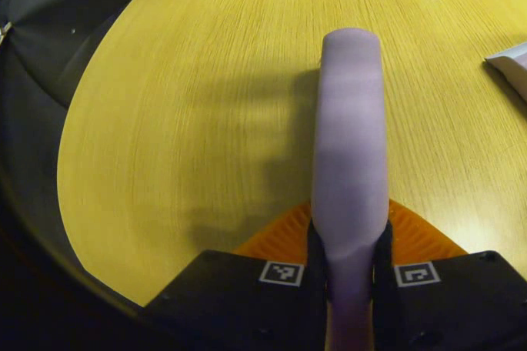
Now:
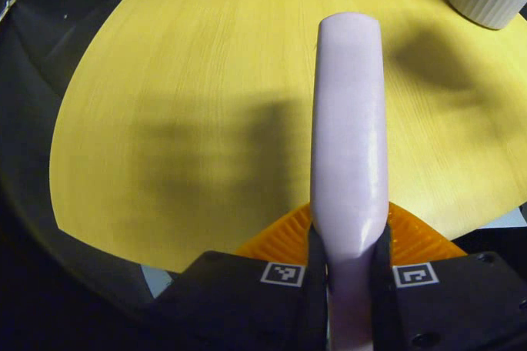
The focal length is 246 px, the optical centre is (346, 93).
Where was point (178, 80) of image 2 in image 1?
[206, 118]
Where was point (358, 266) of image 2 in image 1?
on the gripper
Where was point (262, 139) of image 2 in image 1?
hidden
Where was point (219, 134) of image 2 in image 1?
hidden
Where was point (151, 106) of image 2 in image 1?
[173, 164]
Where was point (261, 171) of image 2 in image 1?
hidden
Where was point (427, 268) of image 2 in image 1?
on the gripper
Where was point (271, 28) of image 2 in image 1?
[341, 20]
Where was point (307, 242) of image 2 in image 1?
on the gripper
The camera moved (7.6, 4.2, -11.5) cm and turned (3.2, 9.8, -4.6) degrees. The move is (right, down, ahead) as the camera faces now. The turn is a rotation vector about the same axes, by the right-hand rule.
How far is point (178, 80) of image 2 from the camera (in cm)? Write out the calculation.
Match in image 1: (206, 118)
Lens distortion: too large to triangulate
Depth by eye ≈ 27.3 cm
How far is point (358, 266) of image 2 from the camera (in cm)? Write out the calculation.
Match in image 1: it moves with the camera, so can't triangulate
Depth by eye ≈ 8.8 cm
